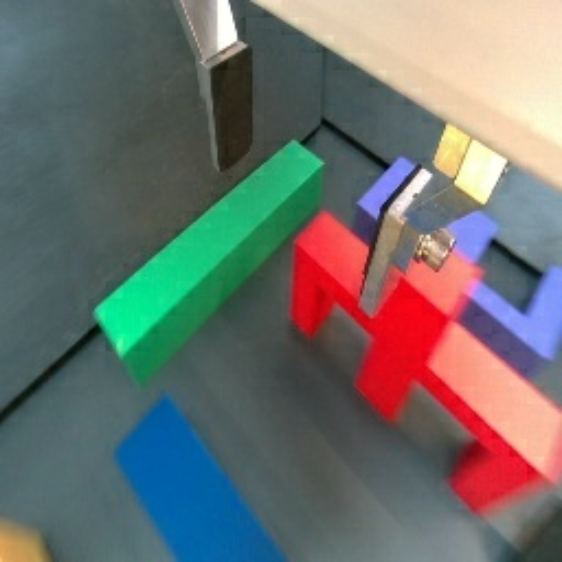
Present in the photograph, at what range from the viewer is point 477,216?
278 millimetres

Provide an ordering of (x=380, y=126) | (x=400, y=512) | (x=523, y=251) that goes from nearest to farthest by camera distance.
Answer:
(x=400, y=512) < (x=523, y=251) < (x=380, y=126)

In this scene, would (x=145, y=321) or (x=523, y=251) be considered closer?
(x=145, y=321)

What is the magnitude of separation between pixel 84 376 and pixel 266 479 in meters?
0.142

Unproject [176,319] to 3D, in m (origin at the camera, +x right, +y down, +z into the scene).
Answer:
(-0.068, 0.019, 0.240)

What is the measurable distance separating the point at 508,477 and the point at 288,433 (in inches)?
4.83

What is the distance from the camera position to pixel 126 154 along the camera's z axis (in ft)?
0.867

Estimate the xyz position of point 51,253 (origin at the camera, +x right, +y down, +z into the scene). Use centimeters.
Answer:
(-15.6, -1.6, 23.8)

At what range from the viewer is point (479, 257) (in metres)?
0.297

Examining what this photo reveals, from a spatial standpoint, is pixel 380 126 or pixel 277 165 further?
pixel 380 126

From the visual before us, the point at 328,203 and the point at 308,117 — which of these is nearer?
the point at 328,203

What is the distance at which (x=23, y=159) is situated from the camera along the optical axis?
218 millimetres

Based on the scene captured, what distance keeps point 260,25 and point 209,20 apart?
185 mm

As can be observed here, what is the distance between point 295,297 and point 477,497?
144 millimetres

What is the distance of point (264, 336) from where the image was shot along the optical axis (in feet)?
0.860

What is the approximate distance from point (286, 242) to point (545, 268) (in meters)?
0.215

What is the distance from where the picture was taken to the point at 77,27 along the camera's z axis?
0.723 ft

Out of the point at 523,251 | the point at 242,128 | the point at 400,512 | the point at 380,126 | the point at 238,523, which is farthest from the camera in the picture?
the point at 380,126

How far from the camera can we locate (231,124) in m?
0.144

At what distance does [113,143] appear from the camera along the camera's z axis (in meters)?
0.257

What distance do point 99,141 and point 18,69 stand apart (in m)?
0.056

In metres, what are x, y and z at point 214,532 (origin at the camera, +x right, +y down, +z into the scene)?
(-0.030, 0.092, 0.169)

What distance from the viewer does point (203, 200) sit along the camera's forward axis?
307mm
